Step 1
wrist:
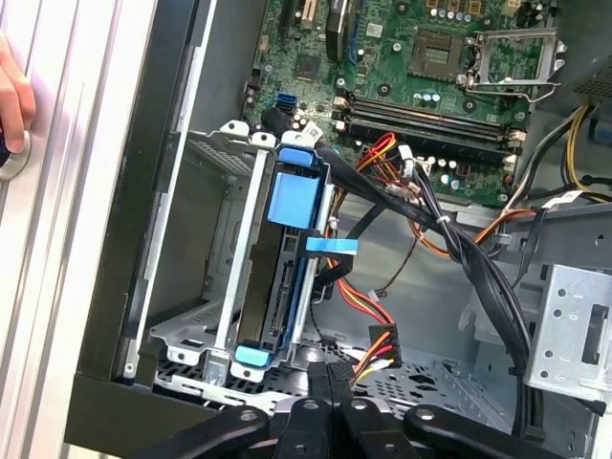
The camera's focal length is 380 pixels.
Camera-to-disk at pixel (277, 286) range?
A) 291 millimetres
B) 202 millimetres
B) 202 millimetres

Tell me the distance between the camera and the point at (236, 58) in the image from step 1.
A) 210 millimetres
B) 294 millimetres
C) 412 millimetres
B) 294 millimetres

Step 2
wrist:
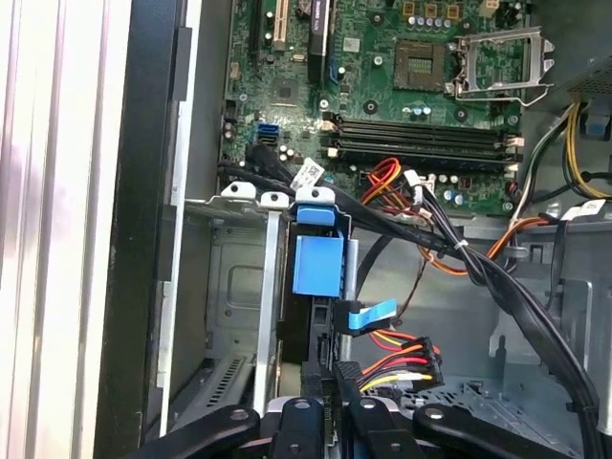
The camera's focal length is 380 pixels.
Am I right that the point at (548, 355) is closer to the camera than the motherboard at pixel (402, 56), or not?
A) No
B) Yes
B) Yes

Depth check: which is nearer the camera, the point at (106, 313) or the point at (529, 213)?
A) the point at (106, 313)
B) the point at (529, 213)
A) the point at (106, 313)

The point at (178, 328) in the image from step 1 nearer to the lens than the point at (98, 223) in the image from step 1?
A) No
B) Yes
B) Yes

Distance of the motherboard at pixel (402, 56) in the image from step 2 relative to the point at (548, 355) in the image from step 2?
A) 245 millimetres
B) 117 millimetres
A) 245 millimetres

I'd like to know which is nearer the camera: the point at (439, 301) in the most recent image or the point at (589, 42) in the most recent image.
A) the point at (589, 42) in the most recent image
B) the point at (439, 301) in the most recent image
A) the point at (589, 42) in the most recent image

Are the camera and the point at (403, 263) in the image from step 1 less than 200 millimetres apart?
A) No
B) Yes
A) No

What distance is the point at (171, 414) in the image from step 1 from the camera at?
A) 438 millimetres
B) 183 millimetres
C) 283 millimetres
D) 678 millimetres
B) 183 millimetres

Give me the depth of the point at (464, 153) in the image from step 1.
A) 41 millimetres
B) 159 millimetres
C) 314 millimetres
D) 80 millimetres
C) 314 millimetres

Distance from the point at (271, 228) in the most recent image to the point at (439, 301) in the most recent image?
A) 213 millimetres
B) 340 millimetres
A) 213 millimetres

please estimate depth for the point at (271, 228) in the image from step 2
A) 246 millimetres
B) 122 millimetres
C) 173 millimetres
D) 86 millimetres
C) 173 millimetres

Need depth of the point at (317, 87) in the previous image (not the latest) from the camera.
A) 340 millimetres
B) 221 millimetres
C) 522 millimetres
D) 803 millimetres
A) 340 millimetres

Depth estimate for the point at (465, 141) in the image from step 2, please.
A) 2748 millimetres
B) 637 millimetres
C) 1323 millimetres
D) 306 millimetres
D) 306 millimetres

